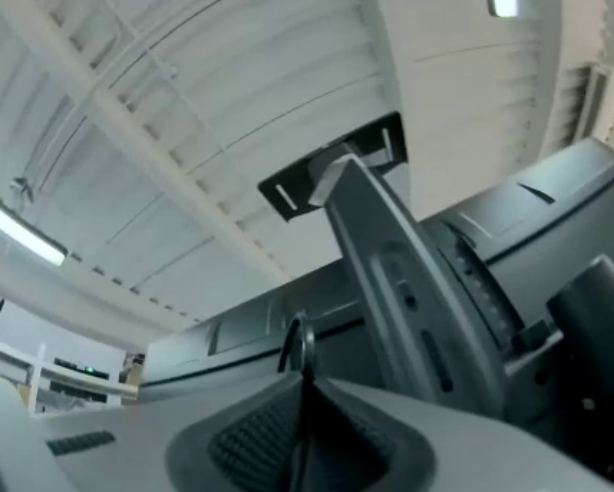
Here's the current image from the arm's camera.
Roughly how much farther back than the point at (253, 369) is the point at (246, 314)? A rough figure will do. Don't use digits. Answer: nine centimetres
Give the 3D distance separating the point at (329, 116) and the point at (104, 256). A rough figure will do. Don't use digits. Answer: two hundred thirty-four centimetres
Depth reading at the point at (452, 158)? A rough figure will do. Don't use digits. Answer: one hundred eighty-one centimetres
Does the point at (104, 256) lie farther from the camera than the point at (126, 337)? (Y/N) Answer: N
